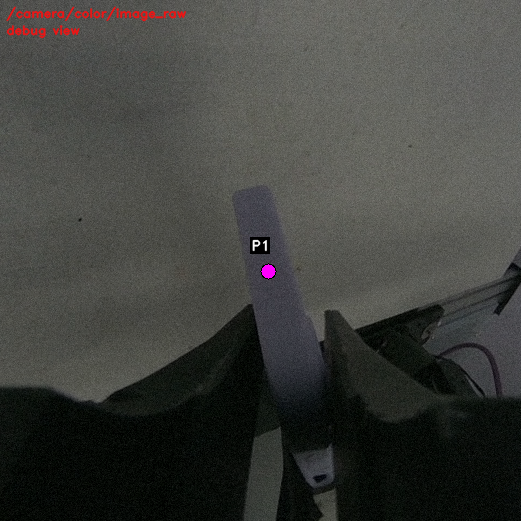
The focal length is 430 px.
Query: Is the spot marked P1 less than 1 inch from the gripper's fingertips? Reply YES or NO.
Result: NO
